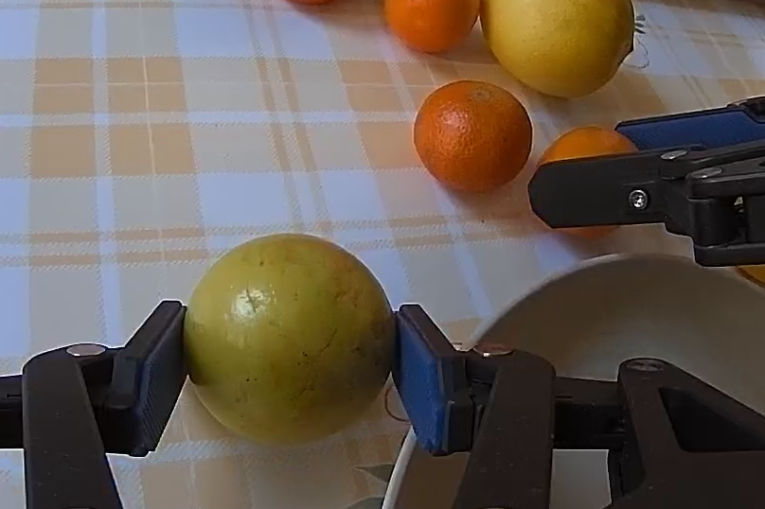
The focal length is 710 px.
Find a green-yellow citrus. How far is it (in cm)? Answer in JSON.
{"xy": [288, 349], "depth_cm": 12.6}
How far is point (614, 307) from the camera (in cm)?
18.5
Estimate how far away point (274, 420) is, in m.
0.13
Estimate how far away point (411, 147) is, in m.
0.23
